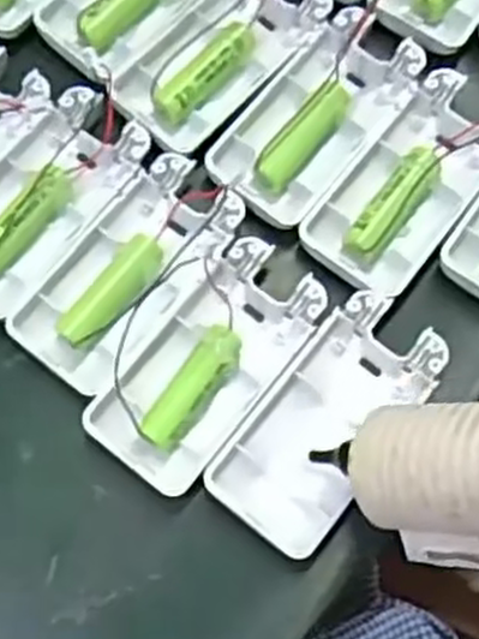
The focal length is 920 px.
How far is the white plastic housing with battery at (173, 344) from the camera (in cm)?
33.6
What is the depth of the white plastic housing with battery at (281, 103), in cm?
36.4
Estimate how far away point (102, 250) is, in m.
0.34
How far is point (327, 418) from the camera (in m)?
0.32
